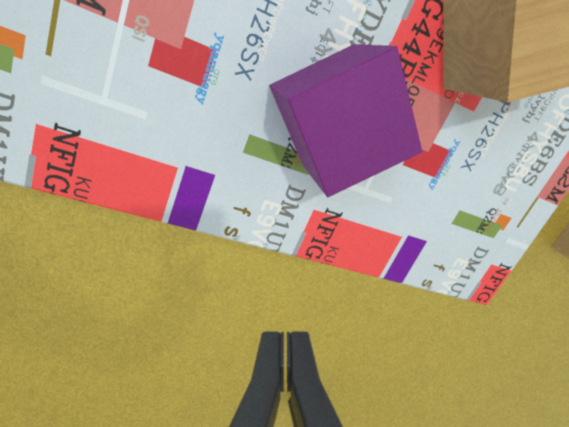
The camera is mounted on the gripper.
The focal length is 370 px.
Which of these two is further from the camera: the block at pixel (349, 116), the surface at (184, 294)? surface at (184, 294)
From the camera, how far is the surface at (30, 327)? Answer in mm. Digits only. 1128
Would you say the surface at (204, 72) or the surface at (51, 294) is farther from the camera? surface at (51, 294)
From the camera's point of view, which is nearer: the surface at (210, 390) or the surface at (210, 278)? surface at (210, 278)
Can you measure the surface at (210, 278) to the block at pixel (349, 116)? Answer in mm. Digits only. 1077
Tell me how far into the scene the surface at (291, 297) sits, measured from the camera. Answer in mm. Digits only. 1277
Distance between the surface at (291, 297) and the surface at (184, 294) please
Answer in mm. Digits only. 358
